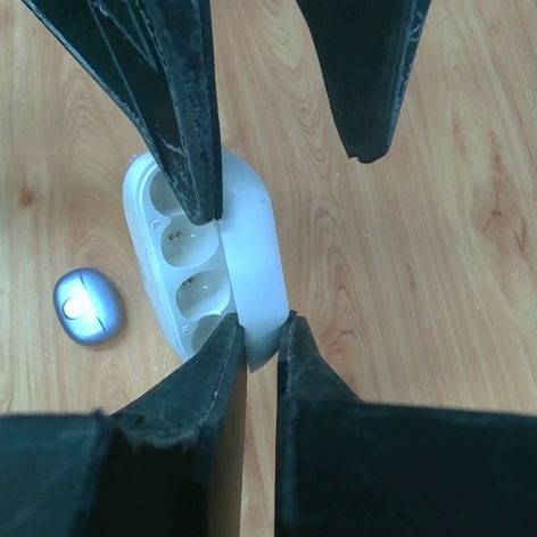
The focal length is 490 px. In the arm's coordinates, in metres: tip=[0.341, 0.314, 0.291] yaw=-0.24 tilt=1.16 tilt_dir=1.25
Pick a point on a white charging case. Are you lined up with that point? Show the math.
White charging case: pixel (256, 245)
Spot straight below the gripper: (210, 380)
Gap right in the image ≈ -0.005 m (as if seen from straight overhead; perspective puts the point's pixel right of the landing spot)
Gap up in the image ≈ 0.016 m
Image right, in the arm's axes = (cos(yaw), sin(yaw)) = (cos(-0.24), sin(-0.24)) = (0.971, -0.238)
Image up, in the arm's axes = (-sin(yaw), cos(yaw)) = (0.238, 0.971)
Move = gap right × image right + gap up × image up = -0.005 × (0.971, -0.238) + 0.016 × (0.238, 0.971) = (-0.001, 0.017) m
New position = tip + move = (0.341, 0.314) + (-0.001, 0.017) = (0.340, 0.331) m
Distance to move = √((-0.001)² + 0.017²) = 0.017 m
Lined up (within 0.02 m)? 0.017 < 0.02, so yes
